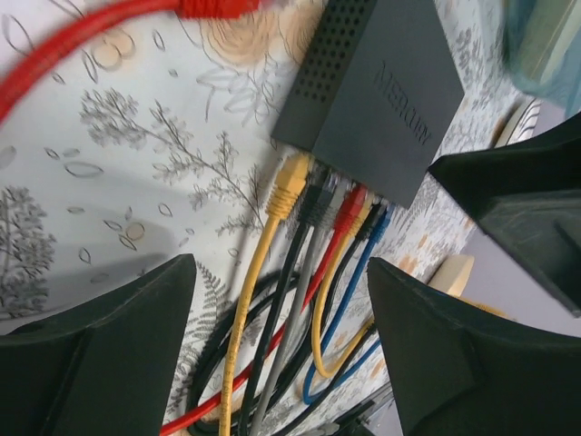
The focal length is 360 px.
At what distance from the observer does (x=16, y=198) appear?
0.103 m

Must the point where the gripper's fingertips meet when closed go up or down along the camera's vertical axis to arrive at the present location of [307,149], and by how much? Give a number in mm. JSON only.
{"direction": "up", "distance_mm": 49}

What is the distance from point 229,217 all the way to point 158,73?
73mm

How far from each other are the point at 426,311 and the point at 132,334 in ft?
0.243

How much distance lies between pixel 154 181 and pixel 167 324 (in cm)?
5.3

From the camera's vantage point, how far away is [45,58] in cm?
9.1

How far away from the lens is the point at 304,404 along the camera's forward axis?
36.9 centimetres

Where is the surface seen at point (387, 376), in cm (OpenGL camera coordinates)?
(19.7, -29.4, -67.2)

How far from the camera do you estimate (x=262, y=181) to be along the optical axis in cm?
17.9

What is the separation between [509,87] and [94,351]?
560 millimetres

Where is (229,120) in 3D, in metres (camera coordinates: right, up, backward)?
(-0.022, 0.042, -0.148)

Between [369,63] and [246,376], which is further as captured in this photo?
[246,376]

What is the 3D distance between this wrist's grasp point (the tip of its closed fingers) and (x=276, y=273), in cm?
7.6

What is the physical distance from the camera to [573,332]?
2.094 feet

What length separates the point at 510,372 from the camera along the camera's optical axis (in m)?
0.055

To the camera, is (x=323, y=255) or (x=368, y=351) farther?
(x=368, y=351)

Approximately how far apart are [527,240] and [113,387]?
0.567 ft

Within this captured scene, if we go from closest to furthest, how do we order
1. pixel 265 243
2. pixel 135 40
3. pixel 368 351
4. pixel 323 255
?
1. pixel 135 40
2. pixel 265 243
3. pixel 323 255
4. pixel 368 351

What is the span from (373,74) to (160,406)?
161 millimetres

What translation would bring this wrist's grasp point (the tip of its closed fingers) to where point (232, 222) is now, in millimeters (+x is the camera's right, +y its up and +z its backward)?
(-23, 18, -25)

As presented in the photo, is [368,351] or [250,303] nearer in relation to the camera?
[250,303]

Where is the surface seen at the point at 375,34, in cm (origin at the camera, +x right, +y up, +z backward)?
(4.1, 8.2, -15.5)

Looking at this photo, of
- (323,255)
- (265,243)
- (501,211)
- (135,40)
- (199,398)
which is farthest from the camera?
(323,255)

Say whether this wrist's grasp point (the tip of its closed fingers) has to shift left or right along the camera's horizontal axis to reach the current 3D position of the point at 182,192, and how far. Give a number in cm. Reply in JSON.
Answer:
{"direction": "left", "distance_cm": 4.0}

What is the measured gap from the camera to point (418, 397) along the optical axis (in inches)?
3.66

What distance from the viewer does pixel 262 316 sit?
0.762 ft

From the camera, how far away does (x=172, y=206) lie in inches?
5.70
